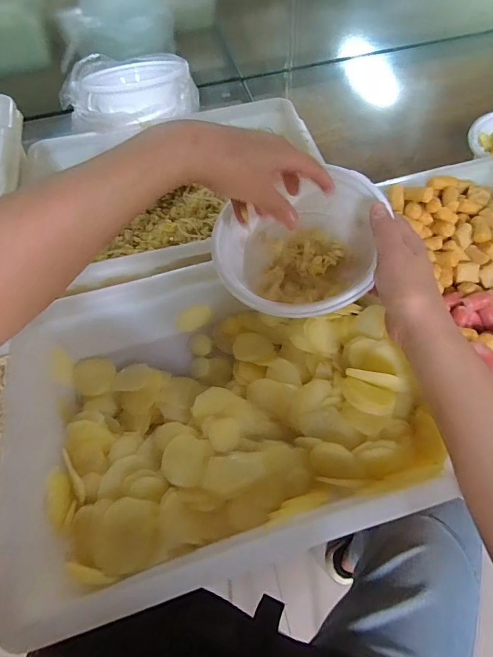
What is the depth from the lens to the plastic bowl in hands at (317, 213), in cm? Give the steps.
Edge pixels: (211, 241), (373, 241)
Actual span parallel to the image plane ≈ 16.1 cm
Span in the image = 373 - 211 = 162 px
Focal length ≈ 390 px
Distance from the camera = focal length × actual span / span in the image = 390 × 16.1 / 162 = 38.8 cm
